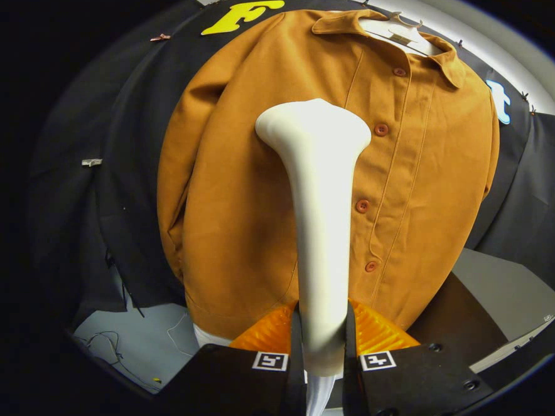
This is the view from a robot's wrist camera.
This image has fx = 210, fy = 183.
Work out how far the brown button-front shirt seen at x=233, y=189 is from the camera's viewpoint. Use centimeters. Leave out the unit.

21

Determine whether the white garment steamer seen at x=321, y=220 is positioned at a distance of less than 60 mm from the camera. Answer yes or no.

no

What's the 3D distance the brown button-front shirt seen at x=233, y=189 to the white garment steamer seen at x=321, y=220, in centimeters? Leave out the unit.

12

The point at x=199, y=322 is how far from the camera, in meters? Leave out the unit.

0.25

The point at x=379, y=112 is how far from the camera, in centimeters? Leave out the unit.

17

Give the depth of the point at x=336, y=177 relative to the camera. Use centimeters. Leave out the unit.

12

